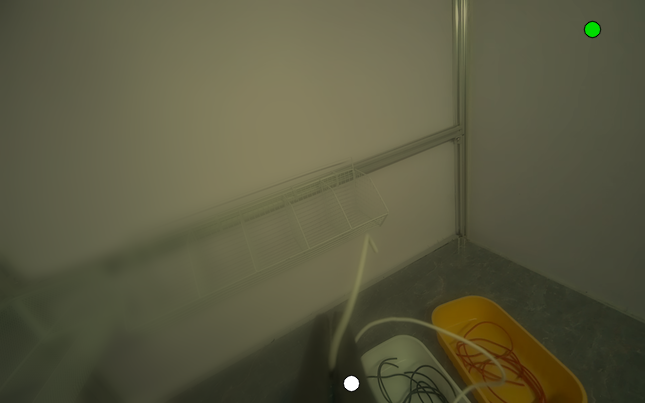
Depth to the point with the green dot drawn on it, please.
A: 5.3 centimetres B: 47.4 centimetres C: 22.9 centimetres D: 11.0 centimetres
B
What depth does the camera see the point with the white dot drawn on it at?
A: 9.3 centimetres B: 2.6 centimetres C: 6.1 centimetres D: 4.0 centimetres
C
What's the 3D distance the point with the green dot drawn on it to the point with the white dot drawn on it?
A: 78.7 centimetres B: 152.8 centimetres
A
